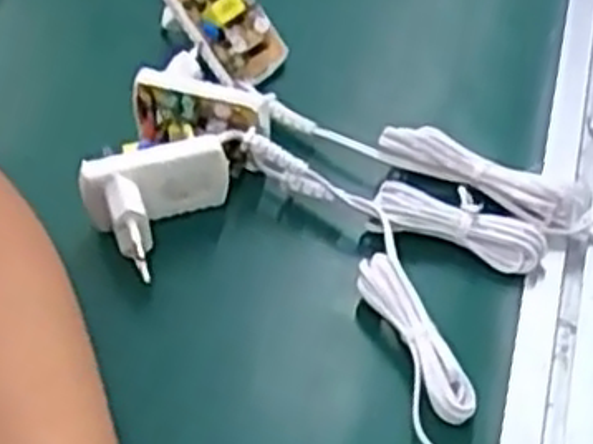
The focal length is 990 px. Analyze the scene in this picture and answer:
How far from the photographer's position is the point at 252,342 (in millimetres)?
411

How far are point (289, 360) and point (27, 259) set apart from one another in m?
0.111

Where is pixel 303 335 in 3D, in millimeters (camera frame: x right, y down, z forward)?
(3, 47, 404)

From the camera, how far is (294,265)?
0.432 m

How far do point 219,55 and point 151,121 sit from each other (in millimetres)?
57

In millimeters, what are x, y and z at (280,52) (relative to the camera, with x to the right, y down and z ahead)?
(-7, -83, 499)

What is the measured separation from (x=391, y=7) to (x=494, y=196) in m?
0.458

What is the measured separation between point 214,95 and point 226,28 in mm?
56

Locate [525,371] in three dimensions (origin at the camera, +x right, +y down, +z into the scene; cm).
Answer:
(9.4, 6.1, 39.8)

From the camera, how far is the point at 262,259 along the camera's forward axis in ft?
1.428

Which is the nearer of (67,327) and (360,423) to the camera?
(67,327)

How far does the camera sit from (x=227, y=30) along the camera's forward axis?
0.484 m

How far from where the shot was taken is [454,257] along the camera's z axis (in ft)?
1.407

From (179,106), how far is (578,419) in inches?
8.48

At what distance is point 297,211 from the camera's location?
0.457 m

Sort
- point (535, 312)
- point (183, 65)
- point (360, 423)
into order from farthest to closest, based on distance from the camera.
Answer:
point (183, 65) > point (535, 312) > point (360, 423)

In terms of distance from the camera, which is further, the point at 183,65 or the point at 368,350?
the point at 183,65

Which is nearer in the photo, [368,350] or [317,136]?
[368,350]

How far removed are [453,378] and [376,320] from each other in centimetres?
5.3

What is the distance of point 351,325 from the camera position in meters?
0.409

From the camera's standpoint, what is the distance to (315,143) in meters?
0.470

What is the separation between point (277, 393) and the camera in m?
0.393

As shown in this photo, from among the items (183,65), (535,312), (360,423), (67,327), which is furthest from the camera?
(183,65)
